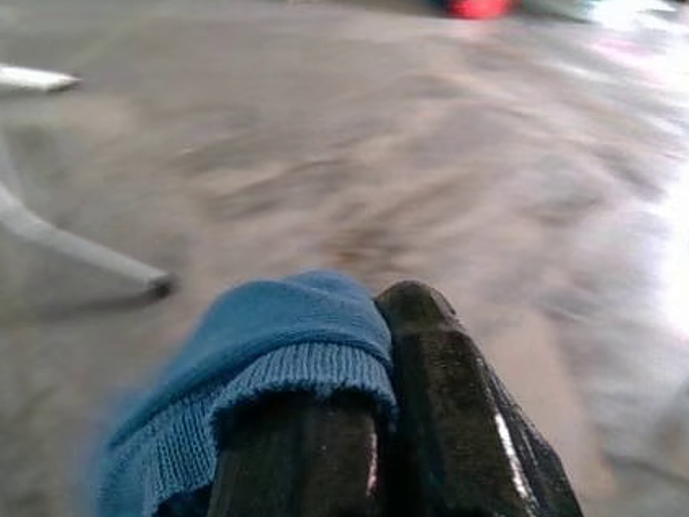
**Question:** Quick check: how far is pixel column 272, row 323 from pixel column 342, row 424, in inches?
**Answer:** 0.7 inches

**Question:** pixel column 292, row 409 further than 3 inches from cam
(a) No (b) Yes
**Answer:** (a)

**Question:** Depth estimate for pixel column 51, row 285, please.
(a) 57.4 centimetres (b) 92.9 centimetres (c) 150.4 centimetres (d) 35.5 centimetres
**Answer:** (b)

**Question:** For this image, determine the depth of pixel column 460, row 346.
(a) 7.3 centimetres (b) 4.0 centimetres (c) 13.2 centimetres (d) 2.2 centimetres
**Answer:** (a)

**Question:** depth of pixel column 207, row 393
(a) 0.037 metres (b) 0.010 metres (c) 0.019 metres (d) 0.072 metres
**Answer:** (d)

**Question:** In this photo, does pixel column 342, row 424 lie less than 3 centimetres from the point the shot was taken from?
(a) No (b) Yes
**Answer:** (a)

